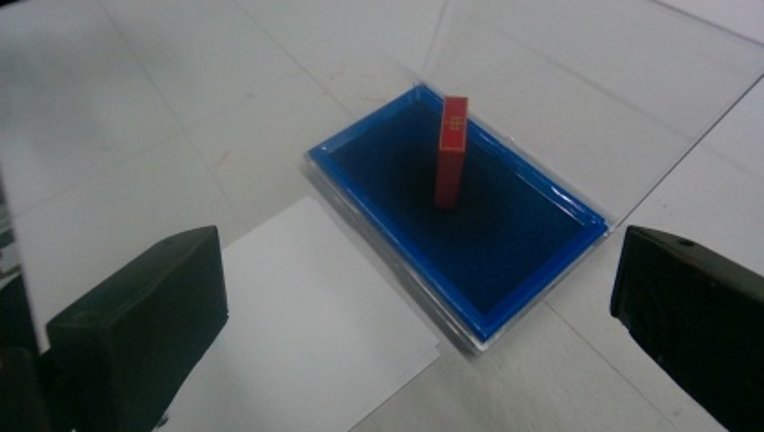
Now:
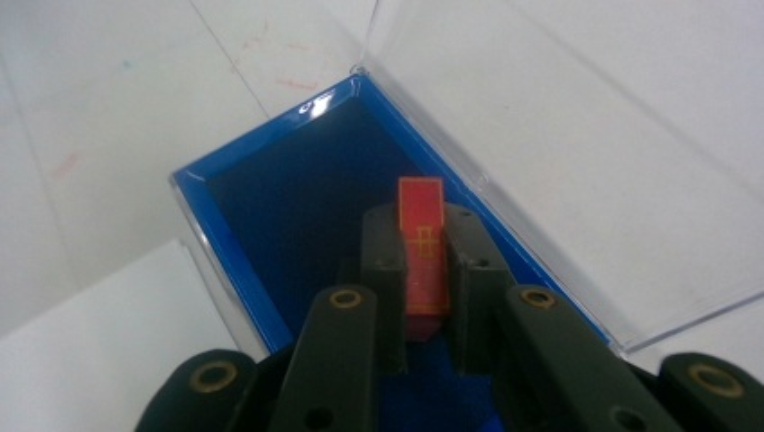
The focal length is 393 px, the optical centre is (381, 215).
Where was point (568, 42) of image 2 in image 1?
[555, 59]
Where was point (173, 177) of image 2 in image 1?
[308, 153]
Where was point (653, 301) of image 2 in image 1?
[633, 208]
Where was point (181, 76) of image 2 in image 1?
[290, 100]
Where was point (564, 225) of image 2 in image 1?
[568, 169]
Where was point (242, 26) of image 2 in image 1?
[326, 66]
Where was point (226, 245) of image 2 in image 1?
[352, 188]
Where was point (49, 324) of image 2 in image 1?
[233, 252]
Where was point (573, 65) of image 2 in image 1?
[560, 73]
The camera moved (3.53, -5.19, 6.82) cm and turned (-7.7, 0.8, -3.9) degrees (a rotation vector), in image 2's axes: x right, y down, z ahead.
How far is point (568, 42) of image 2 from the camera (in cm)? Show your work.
Same point in image 1: (555, 59)
Lens distortion: small
With the camera's turn undone = (555, 59) rotated by (7.7, -0.8, 3.9) degrees = (572, 8)
Shift in y = 8 − 42 = -34 px
Pixels from centre = 8 − 215 = -207 px
Depth = (focal length × move down − pixels from centre × move ahead) ÷ shift = (393 × (-5.19) − (-207) × 6.82) ÷ (-34) = (-2039.67 − (-1411.74)) ÷ (-34) = -627.93 ÷ (-34) = 18.5 cm
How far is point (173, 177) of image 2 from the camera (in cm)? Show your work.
Same point in image 1: (308, 153)
Lens distortion: small
With the camera's turn undone = (308, 153) rotated by (7.7, -0.8, 3.9) degrees = (306, 92)
Shift in x = 306 − 173 = 133 px
Pixels from centre = 306 − 381 = -75 px
Depth = (focal length × move right − pixels from centre × move ahead) ÷ shift = (393 × 3.53 − (-75) × 6.82) ÷ 133 = (1387.29 − (-511.5)) ÷ 133 = 1898.79 ÷ 133 = 14.3 cm
